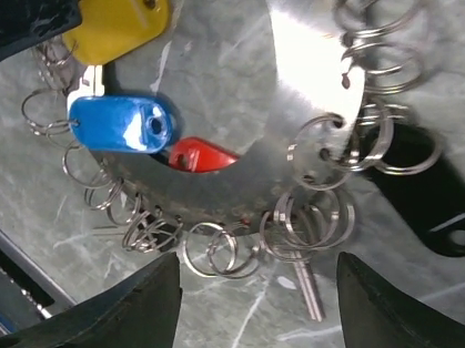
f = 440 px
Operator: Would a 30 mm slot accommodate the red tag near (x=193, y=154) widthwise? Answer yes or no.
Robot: yes
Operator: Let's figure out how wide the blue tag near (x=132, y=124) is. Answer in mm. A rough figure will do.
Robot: A grasp on the blue tag near (x=132, y=124) requires a jaw opening of about 21 mm.
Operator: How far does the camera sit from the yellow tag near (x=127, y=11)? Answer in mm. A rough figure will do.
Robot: The camera's distance to the yellow tag near (x=127, y=11) comes out to 150 mm.
